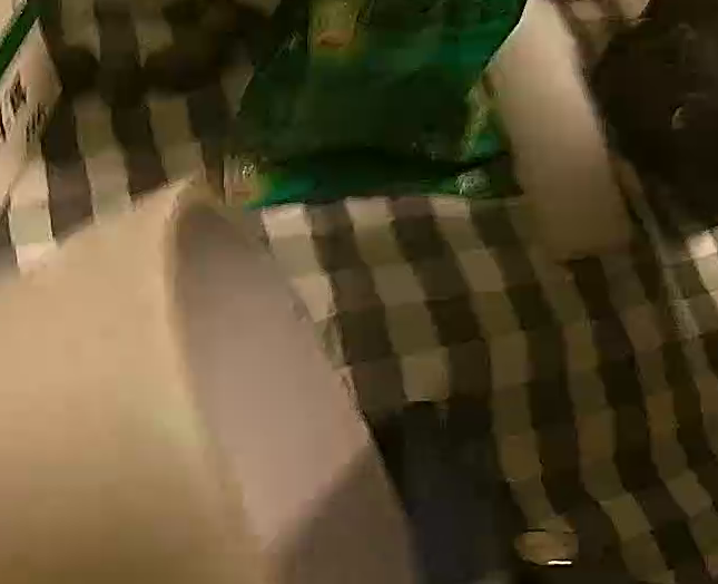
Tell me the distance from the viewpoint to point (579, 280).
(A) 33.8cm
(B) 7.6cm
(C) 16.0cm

C

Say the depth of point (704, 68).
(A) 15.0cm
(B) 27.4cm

A

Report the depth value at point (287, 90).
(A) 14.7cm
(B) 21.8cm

A

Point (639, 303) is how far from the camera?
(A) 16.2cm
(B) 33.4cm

A

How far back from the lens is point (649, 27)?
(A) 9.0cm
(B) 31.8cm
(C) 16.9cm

C

